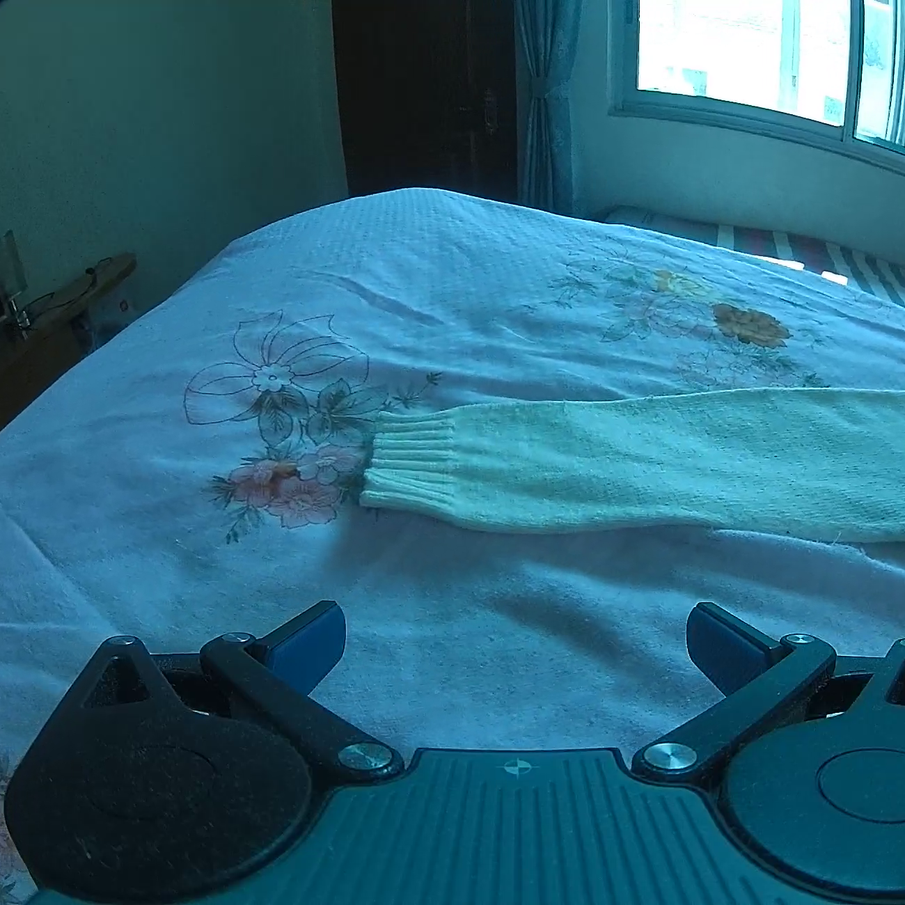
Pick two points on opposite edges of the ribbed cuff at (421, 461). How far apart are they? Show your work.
Physical span ≈ 3.2 cm
Opposite edges: (371, 458), (451, 464)
Span in pixels = √((451 - 371)² + (464 - 458)²) = 80 px
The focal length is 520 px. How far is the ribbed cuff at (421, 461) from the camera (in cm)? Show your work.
Distance = focal length · physical span / span in pixels = 520 · 3.2 / 80 = 20.8 cm
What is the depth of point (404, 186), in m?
1.960
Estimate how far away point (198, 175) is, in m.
1.444
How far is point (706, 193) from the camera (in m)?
1.590
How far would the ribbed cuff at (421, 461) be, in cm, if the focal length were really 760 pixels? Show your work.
Distance = focal length · physical span / span in pixels = 760 · 3.2 / 80 = 30.4 cm
